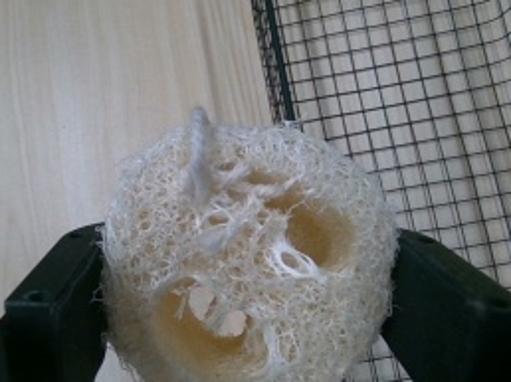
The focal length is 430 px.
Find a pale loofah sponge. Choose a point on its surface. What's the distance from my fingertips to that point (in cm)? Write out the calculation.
Where the fingertips would meet: pixel (235, 244), depth ≈ 11.2 cm
Pale loofah sponge: pixel (250, 242), depth ≈ 7.1 cm
Ahead = object depth − fingertip depth = 7.1 − 11.2 = -4.1 cm
Right of the fingertips ≈ -0.1 cm
Down from the fingertips ≈ -0.3 cm
Total distance = √(ahead² + right² + down²) = √((-4.1)² + (-0.1)² + (-0.3)²) = 4.1 cm
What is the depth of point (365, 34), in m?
0.27
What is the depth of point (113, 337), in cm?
7.8
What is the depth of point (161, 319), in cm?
7.4
